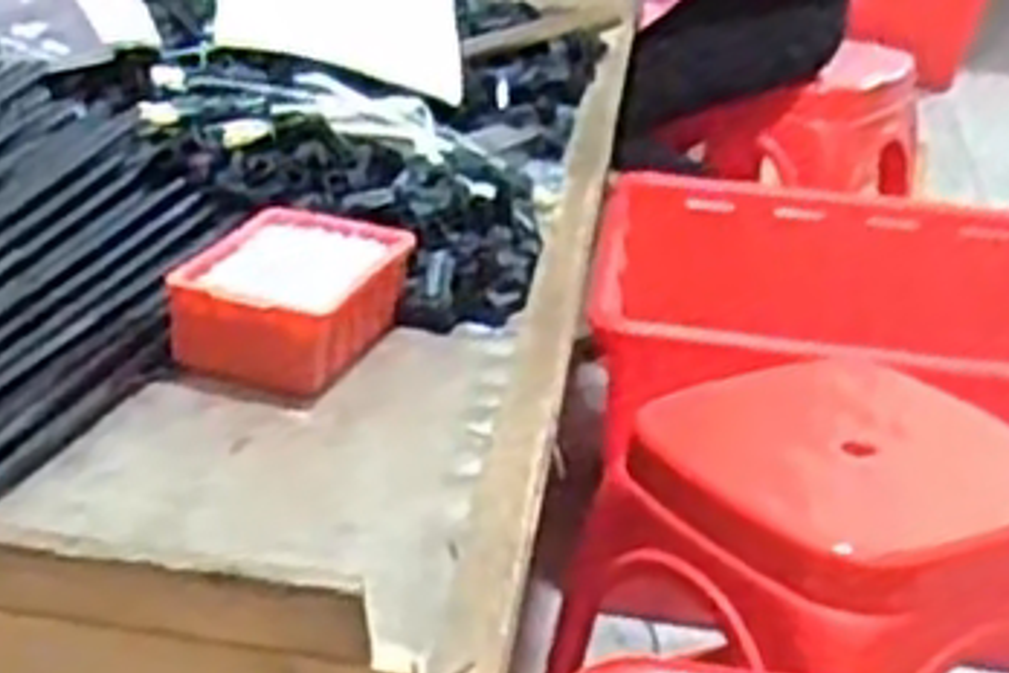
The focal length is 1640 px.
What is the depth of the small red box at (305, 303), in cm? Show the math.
Edges: (164, 283), (406, 283)
True size ≈ 14.0 cm
Apparent size = 406 - 164 = 242 px
Distance = focal length × true size / apparent size = 1640 × 14.0 / 242 = 94.9 cm
